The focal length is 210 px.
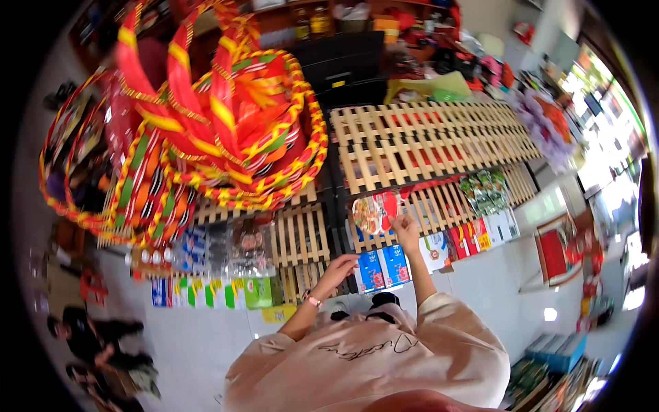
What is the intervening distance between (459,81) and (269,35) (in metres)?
1.656

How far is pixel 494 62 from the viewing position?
1.519 meters

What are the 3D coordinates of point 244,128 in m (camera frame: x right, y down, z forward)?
(-0.196, -0.172, 0.408)

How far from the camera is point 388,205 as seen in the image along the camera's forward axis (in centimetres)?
57.9

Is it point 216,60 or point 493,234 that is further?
point 493,234

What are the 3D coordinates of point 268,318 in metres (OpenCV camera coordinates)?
(-0.399, 0.671, 1.092)

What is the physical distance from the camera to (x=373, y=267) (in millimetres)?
867

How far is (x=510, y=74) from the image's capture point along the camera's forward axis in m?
1.405

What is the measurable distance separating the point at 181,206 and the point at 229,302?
27.53 inches

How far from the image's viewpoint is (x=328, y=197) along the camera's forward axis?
1.807 feet

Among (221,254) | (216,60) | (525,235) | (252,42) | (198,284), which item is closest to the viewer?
(216,60)

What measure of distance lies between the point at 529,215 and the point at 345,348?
321.6 centimetres

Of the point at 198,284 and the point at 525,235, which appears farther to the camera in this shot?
the point at 525,235

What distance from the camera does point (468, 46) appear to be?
1.451 meters

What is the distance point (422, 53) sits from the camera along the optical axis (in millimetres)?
1429

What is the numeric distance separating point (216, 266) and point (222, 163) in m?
0.696

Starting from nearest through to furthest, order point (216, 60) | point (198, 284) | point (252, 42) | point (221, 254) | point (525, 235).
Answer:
point (216, 60) < point (252, 42) < point (221, 254) < point (198, 284) < point (525, 235)

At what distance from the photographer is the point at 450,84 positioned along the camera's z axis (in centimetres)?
103.4

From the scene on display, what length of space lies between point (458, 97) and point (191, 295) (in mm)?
2140

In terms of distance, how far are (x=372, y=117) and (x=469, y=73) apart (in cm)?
162.3

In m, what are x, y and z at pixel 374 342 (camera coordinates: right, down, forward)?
(0.064, 0.221, 0.287)

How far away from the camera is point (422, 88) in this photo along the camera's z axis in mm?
1220

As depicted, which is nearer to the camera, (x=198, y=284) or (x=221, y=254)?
(x=221, y=254)
